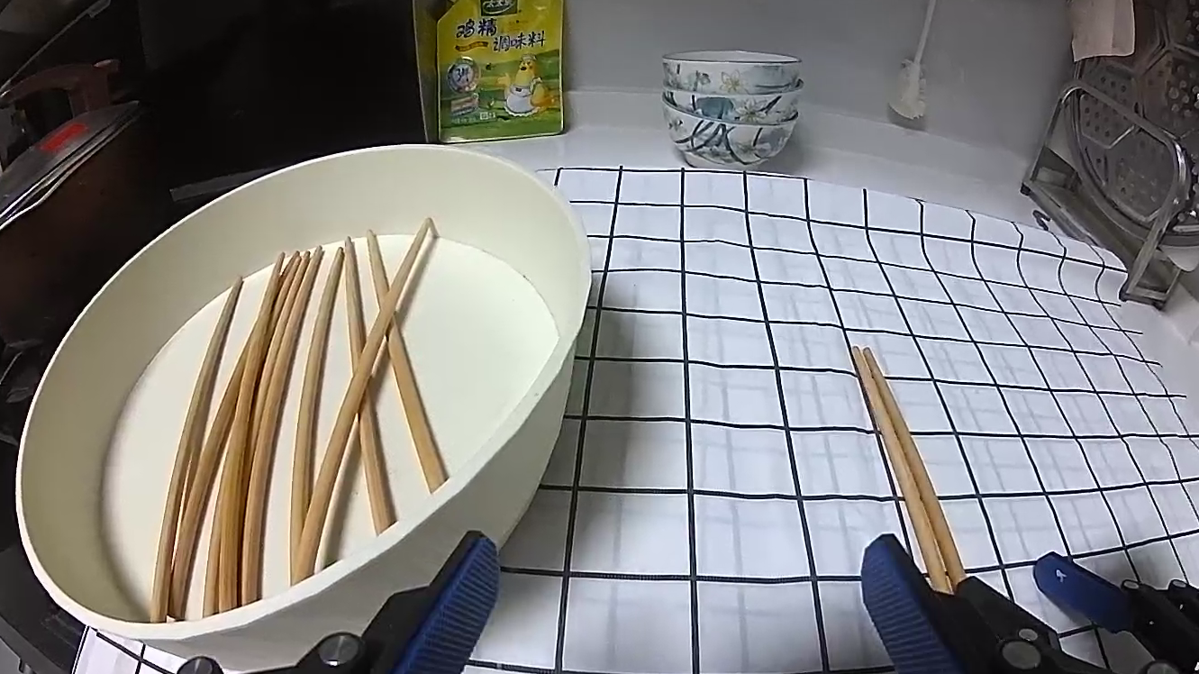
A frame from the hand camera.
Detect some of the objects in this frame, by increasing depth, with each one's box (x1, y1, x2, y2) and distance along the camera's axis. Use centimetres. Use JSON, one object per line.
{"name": "wooden chopstick", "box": [213, 253, 300, 612], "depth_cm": 15.6}
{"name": "wooden chopstick", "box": [296, 218, 435, 578], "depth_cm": 15.9}
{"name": "wooden chopstick", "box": [343, 237, 395, 533], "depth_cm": 17.3}
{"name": "wooden chopstick", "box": [288, 249, 344, 584], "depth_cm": 18.9}
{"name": "wooden chopstick", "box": [367, 231, 447, 493], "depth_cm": 19.1}
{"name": "wooden chopstick", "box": [851, 346, 953, 594], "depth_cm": 21.3}
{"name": "wooden chopstick", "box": [241, 249, 323, 605], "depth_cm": 21.6}
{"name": "wooden chopstick", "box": [863, 348, 966, 586], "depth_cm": 22.3}
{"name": "patterned ceramic bowl", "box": [663, 50, 801, 96], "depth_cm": 36.2}
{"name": "patterned ceramic bowl", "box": [663, 83, 802, 124], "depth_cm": 38.9}
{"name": "patterned ceramic bowl", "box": [662, 101, 798, 168], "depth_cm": 40.7}
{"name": "metal rack stand", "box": [1022, 79, 1191, 306], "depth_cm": 53.2}

